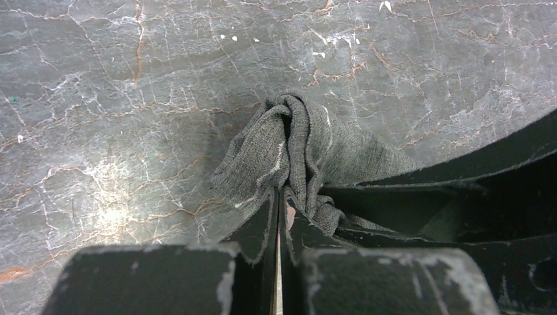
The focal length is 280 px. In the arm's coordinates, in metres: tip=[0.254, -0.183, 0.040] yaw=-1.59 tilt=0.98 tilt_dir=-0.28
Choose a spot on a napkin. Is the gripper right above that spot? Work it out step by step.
Napkin: at (295, 151)
Where the gripper would land: (261, 190)
Gap right in the image ≈ 0.007 m
Gap up in the image ≈ 0.022 m
Image right, in the arm's axes = (cos(yaw), sin(yaw)) = (cos(-1.59), sin(-1.59)) = (-0.019, -1.000)
Image up, in the arm's axes = (-sin(yaw), cos(yaw)) = (1.000, -0.019)
Move = gap right × image right + gap up × image up = 0.007 × (-0.019, -1.000) + 0.022 × (1.000, -0.019) = (0.022, -0.007) m
New position = tip + move = (0.254, -0.183) + (0.022, -0.007) = (0.276, -0.190) m
Length of the move = √(0.022² + (-0.007)²) = 0.023 m
Lined up (within 0.02 m)? 0.023 ≥ 0.02, so no
